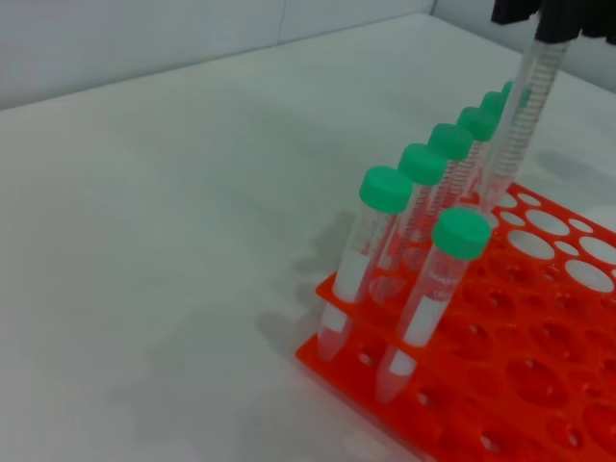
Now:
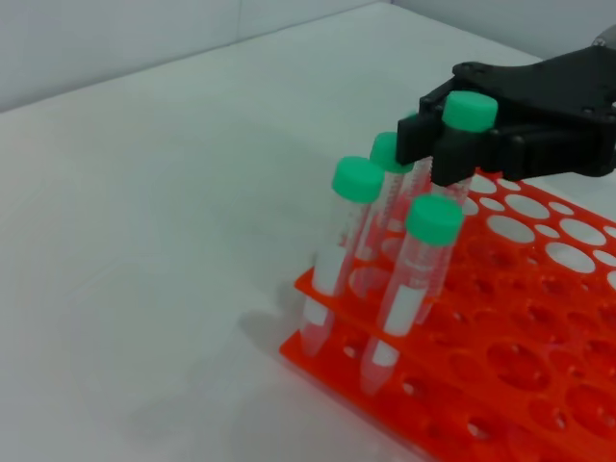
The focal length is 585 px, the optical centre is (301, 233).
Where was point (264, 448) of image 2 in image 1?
[276, 447]
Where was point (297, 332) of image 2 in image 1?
[315, 337]
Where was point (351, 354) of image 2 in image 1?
[366, 361]
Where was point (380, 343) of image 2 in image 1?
[398, 352]
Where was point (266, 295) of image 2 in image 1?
[286, 297]
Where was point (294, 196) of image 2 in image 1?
[319, 201]
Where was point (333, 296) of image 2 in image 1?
[353, 304]
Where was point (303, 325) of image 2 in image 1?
[321, 330]
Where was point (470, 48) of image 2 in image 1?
[503, 61]
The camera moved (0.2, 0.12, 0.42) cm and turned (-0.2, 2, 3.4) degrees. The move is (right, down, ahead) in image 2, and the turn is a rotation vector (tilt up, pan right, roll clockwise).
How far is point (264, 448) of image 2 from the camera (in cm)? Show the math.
Match in image 1: (276, 447)
Lens distortion: small
Without the rotation = (276, 447) rotated by (0.2, -2, -3.4) degrees = (268, 447)
Shift in x = 268 - 264 = 4 px, too small to triangulate
Estimated depth ≈ 26.1 cm
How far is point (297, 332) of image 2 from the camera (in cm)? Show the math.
Match in image 1: (315, 337)
Lens distortion: small
Without the rotation = (315, 337) rotated by (0.2, -2, -3.4) degrees = (301, 334)
Shift in x = 301 - 297 = 4 px, too small to triangulate
Estimated depth ≈ 30.3 cm
